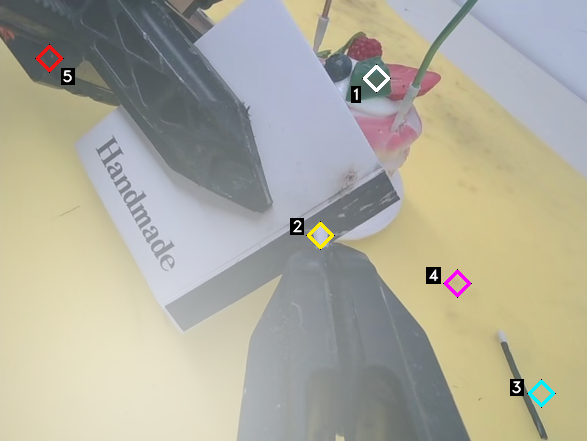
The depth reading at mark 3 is 19.0 centimeters.
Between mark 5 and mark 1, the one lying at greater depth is mark 1.
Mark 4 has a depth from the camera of 22.1 centimeters.
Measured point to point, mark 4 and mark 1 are 13.3 centimeters apart.
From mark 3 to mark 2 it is 17.8 centimeters.
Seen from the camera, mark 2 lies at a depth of 10.2 centimeters.
